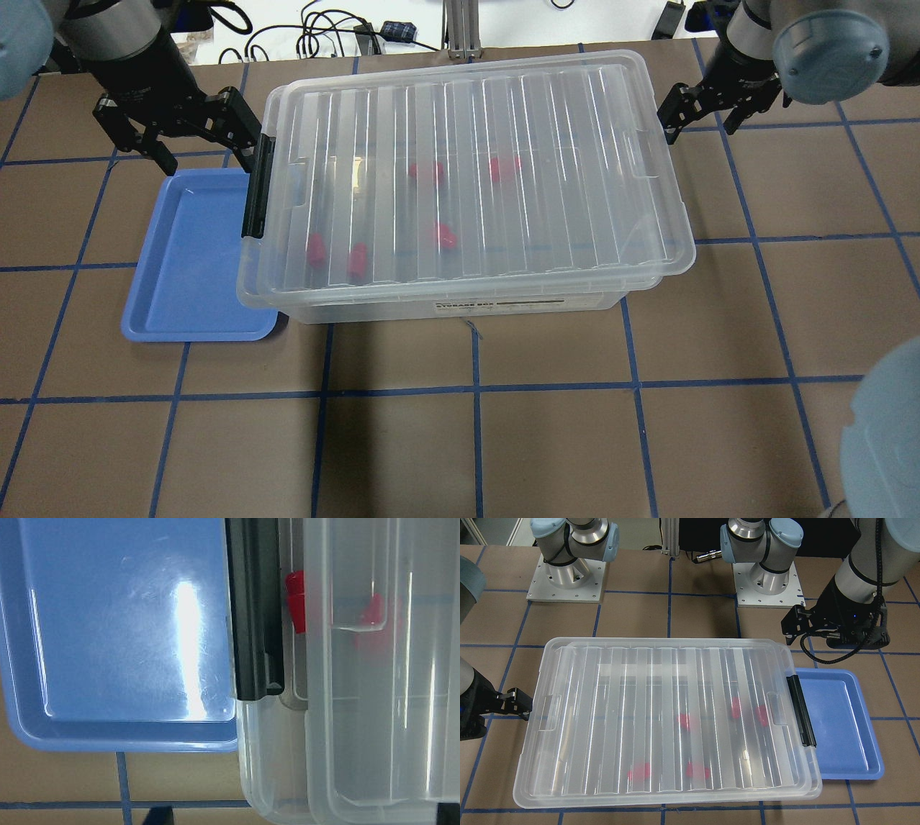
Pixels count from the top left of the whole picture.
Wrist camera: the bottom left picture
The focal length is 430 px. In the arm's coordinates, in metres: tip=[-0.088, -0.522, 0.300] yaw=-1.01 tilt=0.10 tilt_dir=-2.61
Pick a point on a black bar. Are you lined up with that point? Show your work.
Black bar: at (253, 575)
Spot straight below the gripper: (283, 653)
Gap right in the image ≈ -0.022 m
Gap up in the image ≈ 0.086 m
Image right, in the arm's axes = (cos(yaw), sin(yaw)) = (cos(-1.01), sin(-1.01)) = (0.532, -0.847)
Image up, in the arm's axes = (-sin(yaw), cos(yaw)) = (0.847, 0.532)
Move = gap right * image right + gap up * image up = -0.022 * (0.532, -0.847) + 0.086 * (0.847, 0.532) = (0.061, 0.064) m
Target = tip + move = (-0.088, -0.522) + (0.061, 0.064) = (-0.027, -0.458) m
Distance to move = sqrt(0.061^2 + 0.064^2) = 0.088 m
Lined up (within 0.02 m)? 0.088 >= 0.02, so no
